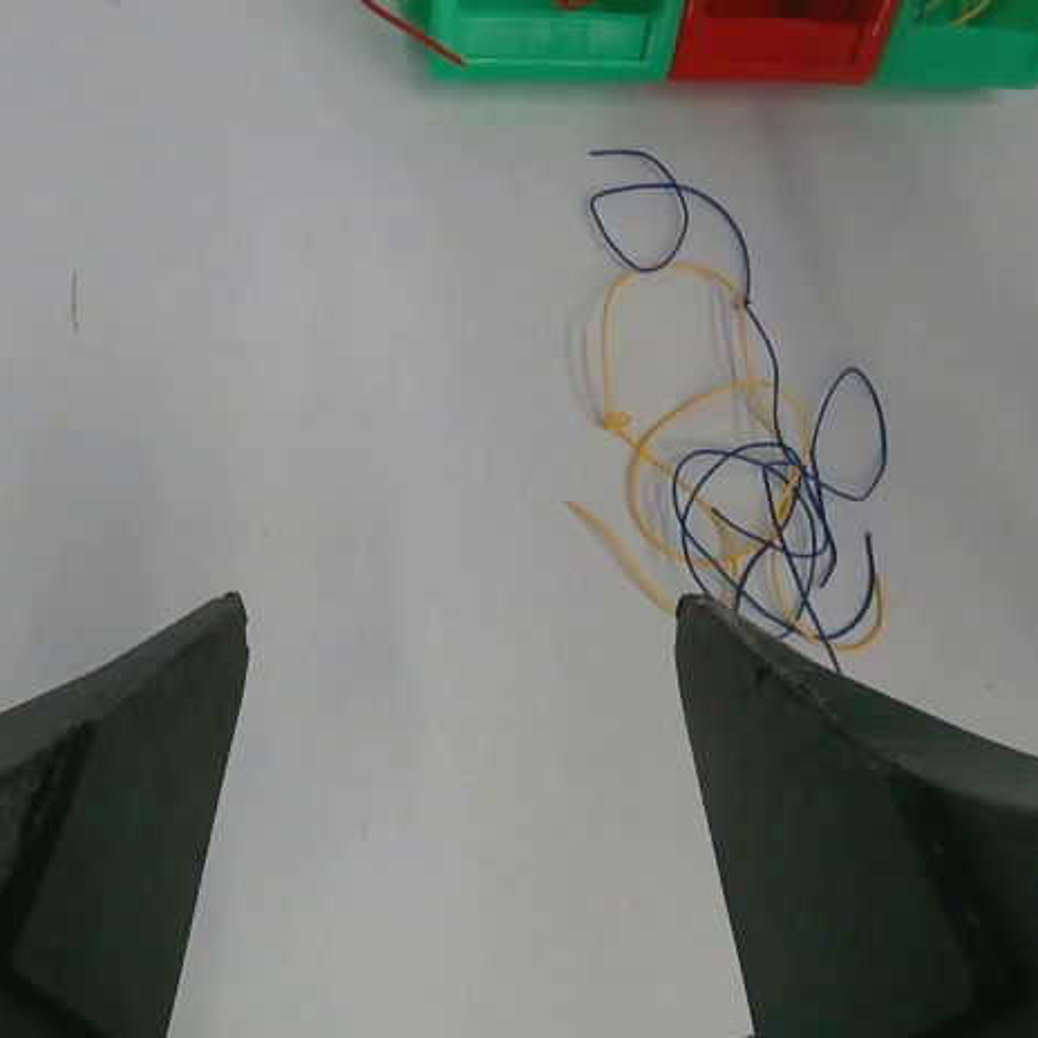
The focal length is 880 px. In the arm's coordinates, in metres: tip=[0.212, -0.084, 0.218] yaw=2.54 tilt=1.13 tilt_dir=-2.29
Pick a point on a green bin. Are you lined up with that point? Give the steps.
Green bin: at (497, 14)
Where the gripper would land, going straight down: (336, 671)
Offset right in the image ≈ 0.059 m
Offset up in the image ≈ 0.284 m
Image right, in the arm's axes = (cos(yaw), sin(yaw)) = (cos(2.54), sin(2.54)) = (-0.824, 0.566)
Image up, in the arm's axes = (-sin(yaw), cos(yaw)) = (-0.566, -0.824)
Move = offset right × image right + offset up × image up = 0.059 × (-0.824, 0.566) + 0.284 × (-0.566, -0.824) = (-0.209, -0.201) m
New position = tip + move = (0.212, -0.084) + (-0.209, -0.201) = (0.003, -0.285) m
Length of the move = √((-0.209)² + (-0.201)²) = 0.290 m
Lined up (within 0.02 m)? 0.290 ≥ 0.02, so no
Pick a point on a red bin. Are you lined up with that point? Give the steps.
Red bin: at (761, 21)
Where the gripper would land, going straight down: (336, 671)
Offset right in the image ≈ 0.192 m
Offset up in the image ≈ 0.309 m
Image right, in the arm's axes = (cos(yaw), sin(yaw)) = (cos(2.54), sin(2.54)) = (-0.824, 0.566)
Image up, in the arm's axes = (-sin(yaw), cos(yaw)) = (-0.566, -0.824)
Move = offset right × image right + offset up × image up = 0.192 × (-0.824, 0.566) + 0.309 × (-0.566, -0.824) = (-0.333, -0.146) m
New position = tip + move = (0.212, -0.084) + (-0.333, -0.146) = (-0.121, -0.230) m
Length of the move = √((-0.333)² + (-0.146)²) = 0.364 m
Lined up (within 0.02 m)? 0.364 ≥ 0.02, so no
